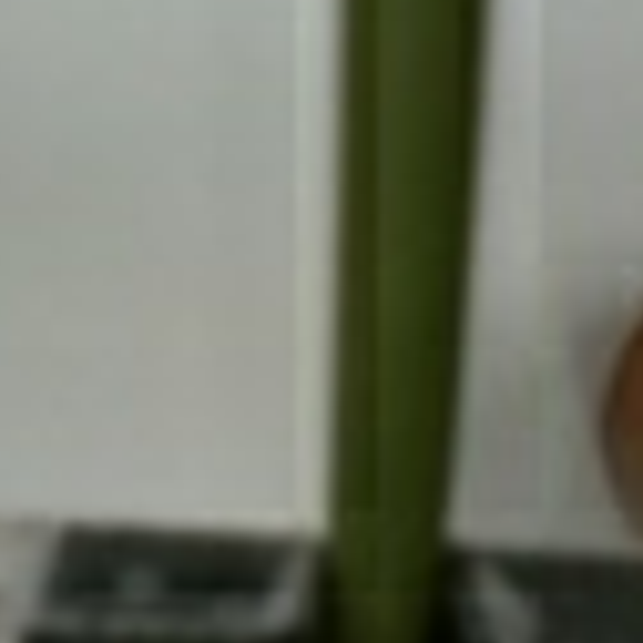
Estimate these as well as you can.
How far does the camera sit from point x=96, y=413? approximately 35.1 centimetres
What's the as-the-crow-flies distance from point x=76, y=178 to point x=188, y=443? approximately 6.5 centimetres
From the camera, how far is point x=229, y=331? approximately 34.7 centimetres
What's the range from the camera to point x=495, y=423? approximately 35.5 centimetres
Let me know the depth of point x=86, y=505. approximately 35.7 centimetres
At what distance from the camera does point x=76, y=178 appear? approximately 33.6 centimetres
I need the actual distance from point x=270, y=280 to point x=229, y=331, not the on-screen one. approximately 1.5 centimetres
